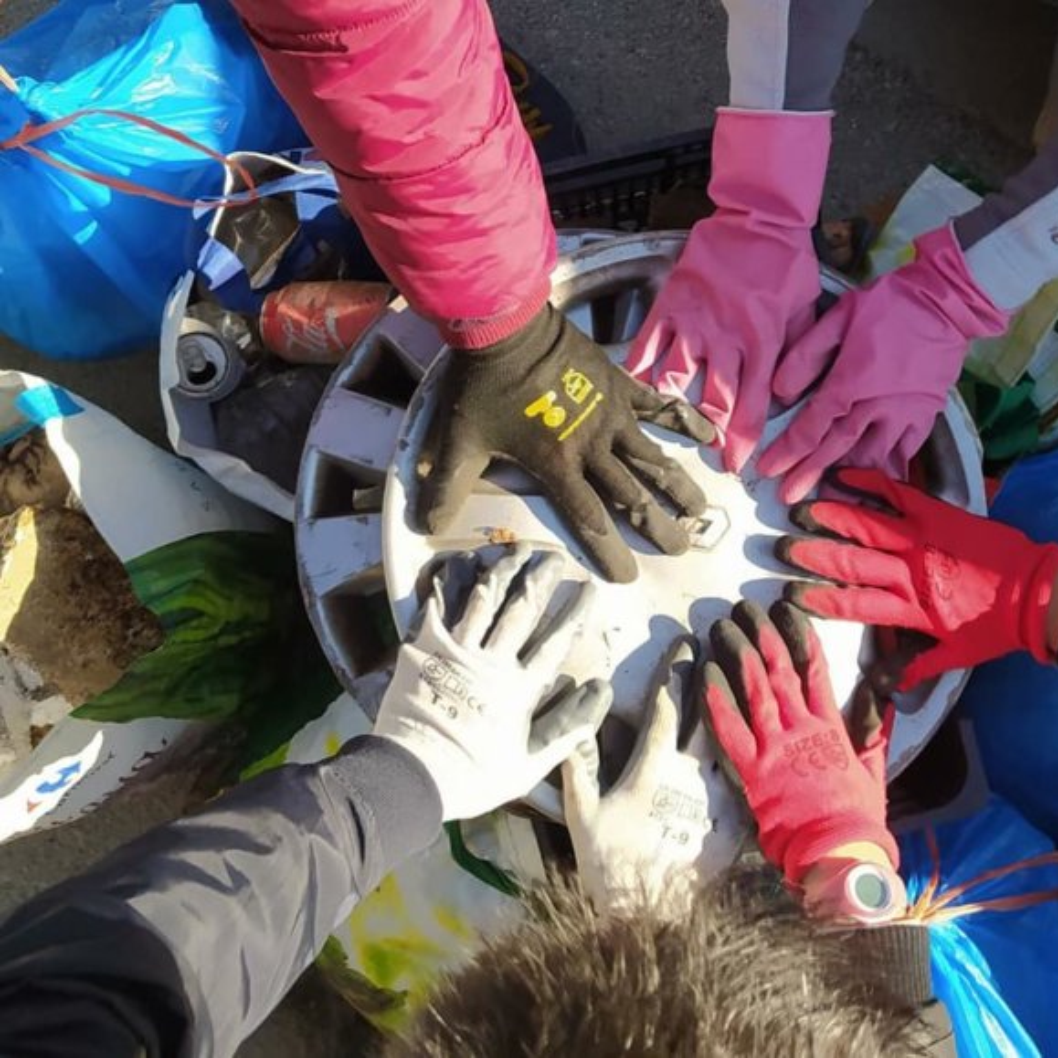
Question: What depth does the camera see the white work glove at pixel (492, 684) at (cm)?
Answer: The depth is 102.7 cm.

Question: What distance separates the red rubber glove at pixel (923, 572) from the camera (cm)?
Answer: 107.5 cm.

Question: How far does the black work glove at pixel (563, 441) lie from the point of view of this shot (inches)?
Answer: It's roughly 41.4 in from the lens.

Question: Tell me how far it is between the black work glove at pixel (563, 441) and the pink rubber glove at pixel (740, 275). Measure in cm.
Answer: They're about 17.4 cm apart.

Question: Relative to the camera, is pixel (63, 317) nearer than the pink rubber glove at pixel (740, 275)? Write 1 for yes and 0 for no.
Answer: 0

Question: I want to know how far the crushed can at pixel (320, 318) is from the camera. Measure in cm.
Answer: The depth is 121.5 cm.

